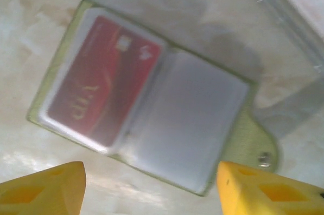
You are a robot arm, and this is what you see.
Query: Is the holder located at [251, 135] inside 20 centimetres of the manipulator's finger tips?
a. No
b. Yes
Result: b. Yes
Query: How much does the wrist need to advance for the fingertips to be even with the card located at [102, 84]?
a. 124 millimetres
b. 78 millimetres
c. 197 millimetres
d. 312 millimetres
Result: b. 78 millimetres
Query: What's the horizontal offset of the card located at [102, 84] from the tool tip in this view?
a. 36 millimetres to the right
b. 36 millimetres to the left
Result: b. 36 millimetres to the left
